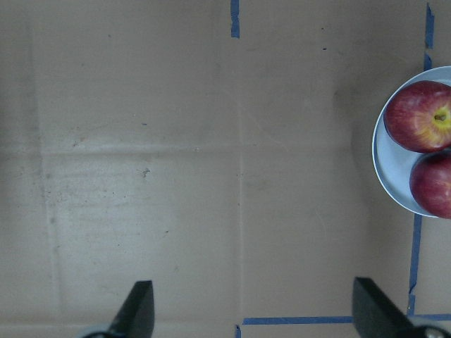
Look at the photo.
Operator: In the left-right direction, how far is the plate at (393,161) from the fingers? Roughly is fine.
Robot: 19 cm to the right
Operator: How far to go forward till I'm level with the apple at (417,115)? Roughly is fine.
Robot: Approx. 19 cm
Operator: Test item: indicate whether the apple at (417,115) is located left or right of the gripper.
Robot: Right
